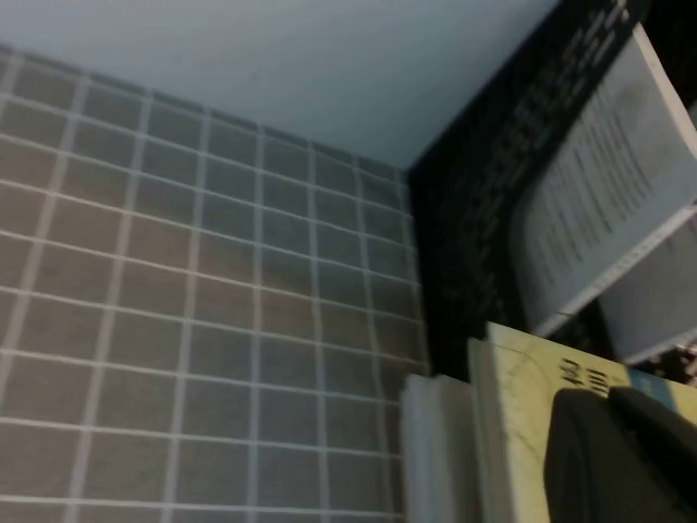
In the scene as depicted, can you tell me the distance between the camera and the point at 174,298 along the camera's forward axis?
1.509 ft

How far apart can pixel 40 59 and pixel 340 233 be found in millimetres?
282

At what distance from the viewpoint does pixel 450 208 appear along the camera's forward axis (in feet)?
1.971

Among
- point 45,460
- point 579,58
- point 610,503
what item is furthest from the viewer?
point 579,58

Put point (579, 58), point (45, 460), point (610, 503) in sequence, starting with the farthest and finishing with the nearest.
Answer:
point (579, 58), point (45, 460), point (610, 503)

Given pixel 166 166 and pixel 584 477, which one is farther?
pixel 166 166

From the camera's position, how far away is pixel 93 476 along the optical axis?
0.364 meters

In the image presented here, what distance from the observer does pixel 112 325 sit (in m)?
0.424

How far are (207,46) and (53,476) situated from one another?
1.154 feet

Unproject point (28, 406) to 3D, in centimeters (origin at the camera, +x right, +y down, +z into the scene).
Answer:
(-17.5, 7.6, 36.9)

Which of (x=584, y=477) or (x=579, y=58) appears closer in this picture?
(x=584, y=477)

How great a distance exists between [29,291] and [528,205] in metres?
0.352

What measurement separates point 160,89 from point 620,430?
548mm

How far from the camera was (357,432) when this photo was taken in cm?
47.0

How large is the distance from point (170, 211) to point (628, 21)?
358mm

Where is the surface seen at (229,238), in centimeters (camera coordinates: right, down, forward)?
(-9.1, -2.6, 51.9)

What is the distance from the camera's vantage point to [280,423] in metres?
0.442

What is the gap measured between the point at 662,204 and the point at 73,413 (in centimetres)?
35.7

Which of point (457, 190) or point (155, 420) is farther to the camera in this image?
point (457, 190)

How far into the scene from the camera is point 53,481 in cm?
35.3

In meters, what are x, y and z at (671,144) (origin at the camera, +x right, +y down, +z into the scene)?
(0.194, -0.075, 0.394)

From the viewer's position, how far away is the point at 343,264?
1.857 ft

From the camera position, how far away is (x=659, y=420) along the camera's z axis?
0.097 m
